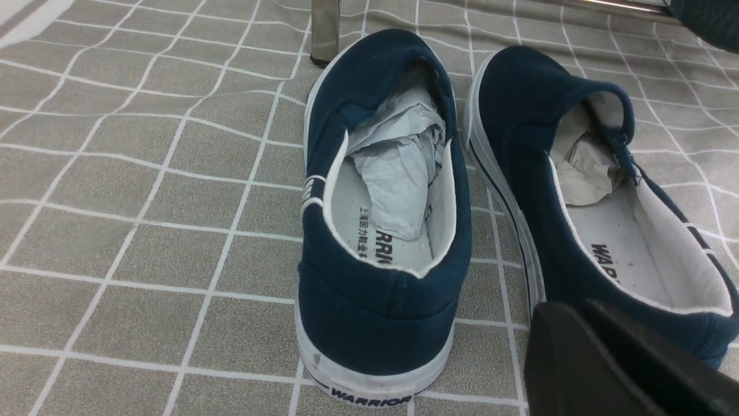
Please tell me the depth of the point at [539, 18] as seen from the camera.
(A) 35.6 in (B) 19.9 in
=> B
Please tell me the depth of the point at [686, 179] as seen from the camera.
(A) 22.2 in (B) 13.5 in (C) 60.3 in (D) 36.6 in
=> B
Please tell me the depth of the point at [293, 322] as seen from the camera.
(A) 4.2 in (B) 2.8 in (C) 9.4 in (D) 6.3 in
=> C
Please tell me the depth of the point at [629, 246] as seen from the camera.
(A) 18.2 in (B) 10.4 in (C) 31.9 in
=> B
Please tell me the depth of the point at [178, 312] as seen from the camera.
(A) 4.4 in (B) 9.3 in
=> B
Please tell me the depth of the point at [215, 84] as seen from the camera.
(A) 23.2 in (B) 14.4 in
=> B
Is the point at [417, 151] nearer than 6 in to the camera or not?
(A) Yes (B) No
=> B
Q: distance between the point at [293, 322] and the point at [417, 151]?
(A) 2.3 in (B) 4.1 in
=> B
